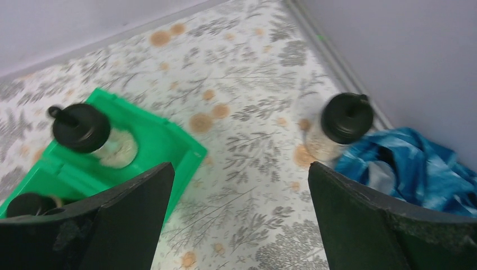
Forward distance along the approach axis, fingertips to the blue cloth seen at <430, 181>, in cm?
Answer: approx. 8.0cm
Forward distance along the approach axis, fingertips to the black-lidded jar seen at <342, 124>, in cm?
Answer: approx. 11.7cm
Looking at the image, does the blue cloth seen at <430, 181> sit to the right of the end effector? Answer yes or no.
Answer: yes
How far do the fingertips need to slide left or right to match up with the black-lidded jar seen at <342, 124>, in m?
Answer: 0.122m to the right
